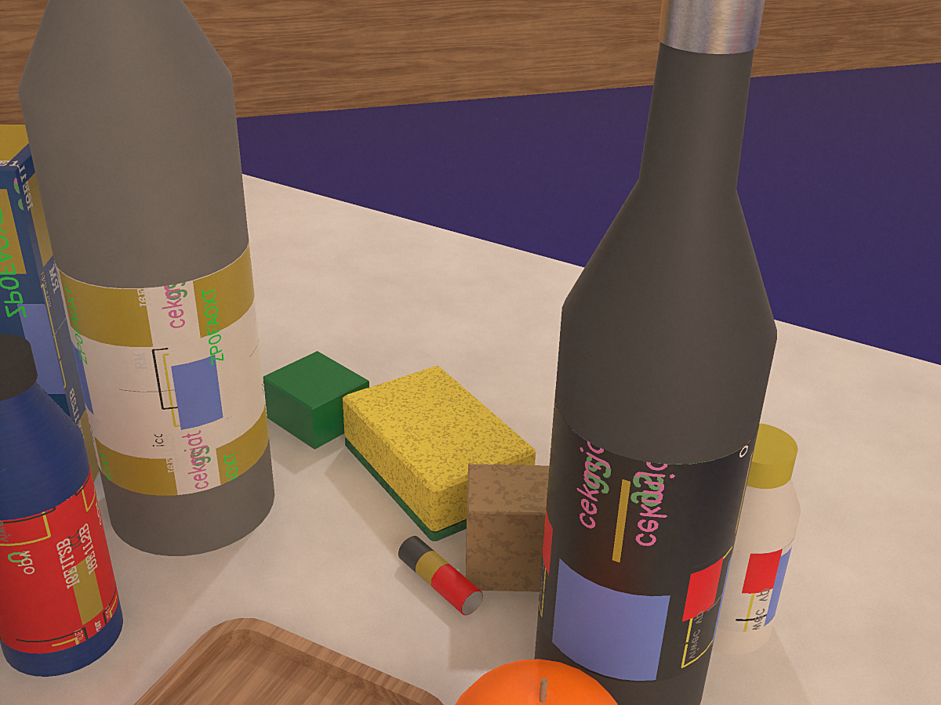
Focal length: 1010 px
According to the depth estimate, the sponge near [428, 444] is 54 cm from the camera.
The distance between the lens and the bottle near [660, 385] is 33 cm.
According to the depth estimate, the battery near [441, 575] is 49 cm from the camera.
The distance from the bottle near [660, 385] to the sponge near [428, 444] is 23 cm.
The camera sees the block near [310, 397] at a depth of 59 cm.
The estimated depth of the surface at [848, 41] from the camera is 364 cm.
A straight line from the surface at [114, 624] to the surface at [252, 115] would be 282 cm long.
